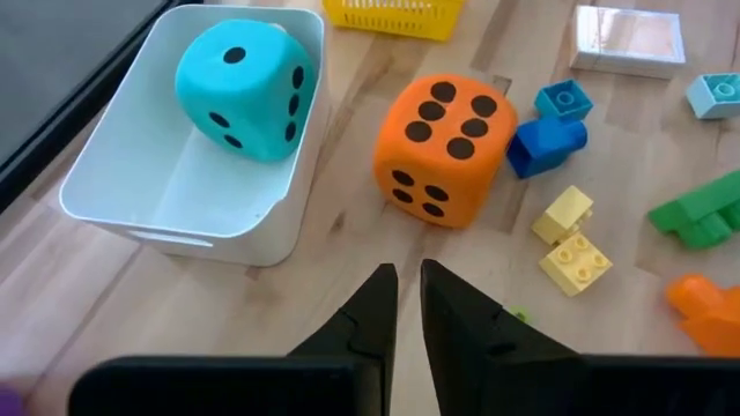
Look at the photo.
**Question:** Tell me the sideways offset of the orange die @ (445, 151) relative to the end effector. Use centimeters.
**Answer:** Right 3.3cm.

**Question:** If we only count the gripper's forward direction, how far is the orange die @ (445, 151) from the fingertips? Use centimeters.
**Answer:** Approximately 12.7cm.

